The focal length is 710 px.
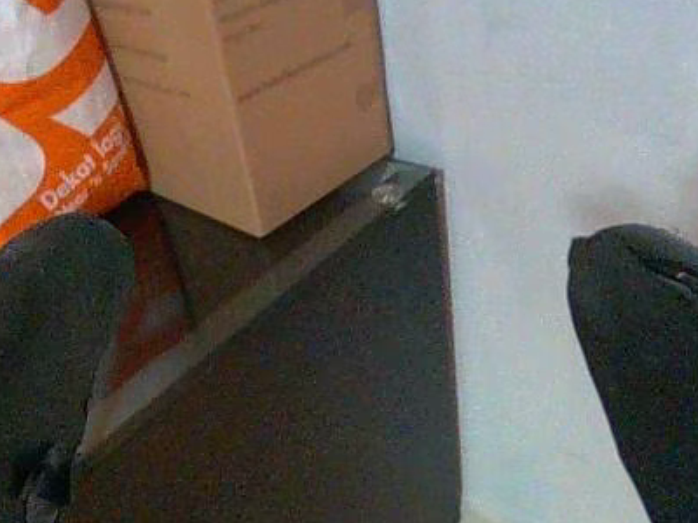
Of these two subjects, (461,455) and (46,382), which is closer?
(46,382)

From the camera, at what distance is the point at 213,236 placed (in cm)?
55.7

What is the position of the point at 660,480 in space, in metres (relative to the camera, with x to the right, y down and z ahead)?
(0.035, 0.025, 0.085)

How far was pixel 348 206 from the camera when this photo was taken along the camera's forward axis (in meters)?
0.57

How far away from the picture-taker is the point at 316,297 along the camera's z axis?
524 mm

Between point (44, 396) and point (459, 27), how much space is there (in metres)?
0.51

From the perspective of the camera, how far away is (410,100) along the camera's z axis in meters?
0.60

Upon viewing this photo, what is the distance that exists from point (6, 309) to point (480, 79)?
0.52 m

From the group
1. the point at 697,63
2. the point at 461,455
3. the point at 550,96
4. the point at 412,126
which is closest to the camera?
the point at 697,63

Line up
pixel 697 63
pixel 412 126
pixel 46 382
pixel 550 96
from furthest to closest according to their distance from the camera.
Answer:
1. pixel 412 126
2. pixel 550 96
3. pixel 697 63
4. pixel 46 382

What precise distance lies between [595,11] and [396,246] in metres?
0.23

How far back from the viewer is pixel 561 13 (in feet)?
1.57

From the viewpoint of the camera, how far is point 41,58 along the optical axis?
0.49m

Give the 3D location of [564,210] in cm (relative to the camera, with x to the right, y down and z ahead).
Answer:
(16.9, -4.1, 57.4)

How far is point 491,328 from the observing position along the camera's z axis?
0.71 m

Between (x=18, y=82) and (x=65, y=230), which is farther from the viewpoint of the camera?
(x=18, y=82)

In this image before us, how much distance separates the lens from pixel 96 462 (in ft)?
1.33

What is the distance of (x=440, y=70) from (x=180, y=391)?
12.49 inches

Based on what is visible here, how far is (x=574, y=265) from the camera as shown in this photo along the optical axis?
0.346 feet

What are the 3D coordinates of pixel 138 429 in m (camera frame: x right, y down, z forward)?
(-0.127, 0.101, 0.426)

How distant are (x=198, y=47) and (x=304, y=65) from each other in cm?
8.4

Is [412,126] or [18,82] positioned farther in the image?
[412,126]
